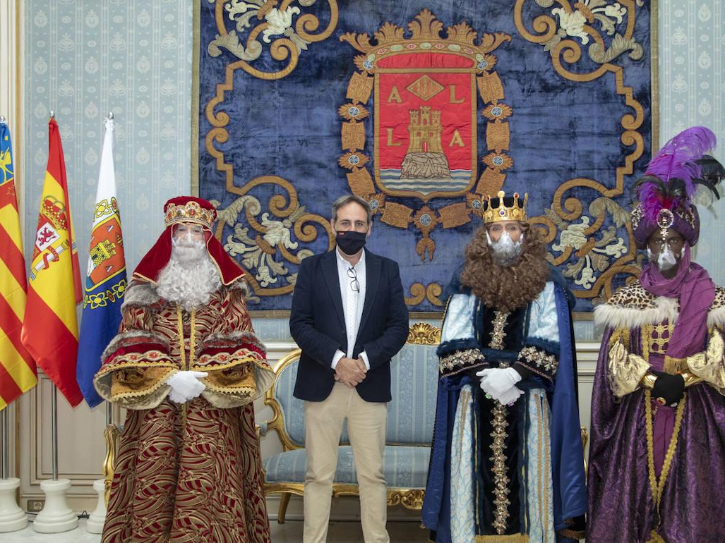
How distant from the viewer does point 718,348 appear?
3.39 metres

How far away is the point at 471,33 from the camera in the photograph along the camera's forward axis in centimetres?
512

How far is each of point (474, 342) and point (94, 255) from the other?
2372 millimetres

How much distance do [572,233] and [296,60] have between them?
88.5 inches

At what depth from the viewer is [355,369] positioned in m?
3.57

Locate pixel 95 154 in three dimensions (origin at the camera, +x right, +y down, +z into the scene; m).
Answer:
(-1.86, -0.81, 5.07)

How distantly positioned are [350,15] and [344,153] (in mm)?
971

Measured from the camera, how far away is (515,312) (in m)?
3.68

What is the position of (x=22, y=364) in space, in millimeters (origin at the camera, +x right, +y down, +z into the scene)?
(-2149, 588, 4601)

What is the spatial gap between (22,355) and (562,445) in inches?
129

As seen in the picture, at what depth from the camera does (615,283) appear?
509 cm

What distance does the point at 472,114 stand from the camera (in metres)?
5.09

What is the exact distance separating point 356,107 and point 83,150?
6.30 feet

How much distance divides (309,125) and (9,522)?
323 cm

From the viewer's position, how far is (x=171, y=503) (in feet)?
11.7

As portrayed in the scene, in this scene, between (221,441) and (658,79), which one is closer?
(221,441)

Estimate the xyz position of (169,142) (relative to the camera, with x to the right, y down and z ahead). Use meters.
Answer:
(-1.34, -0.90, 5.09)

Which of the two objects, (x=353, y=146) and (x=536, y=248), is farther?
(x=353, y=146)

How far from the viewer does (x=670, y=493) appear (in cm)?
342

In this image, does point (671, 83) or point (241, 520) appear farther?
point (671, 83)

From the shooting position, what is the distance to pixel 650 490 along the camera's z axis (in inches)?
136
